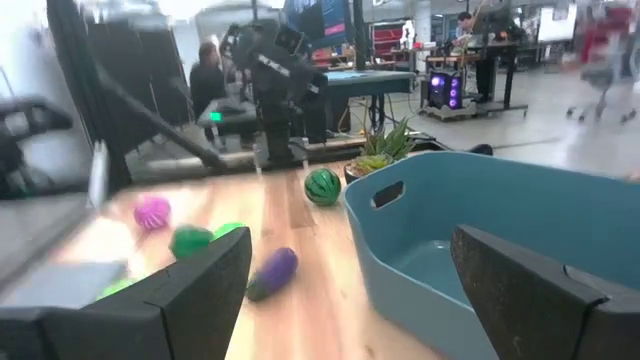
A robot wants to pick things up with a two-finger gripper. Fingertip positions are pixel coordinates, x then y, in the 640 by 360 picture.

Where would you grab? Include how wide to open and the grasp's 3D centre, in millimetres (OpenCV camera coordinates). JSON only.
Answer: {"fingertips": [[250, 303], [301, 264]], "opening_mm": 80, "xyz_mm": [-48, 113, 366]}

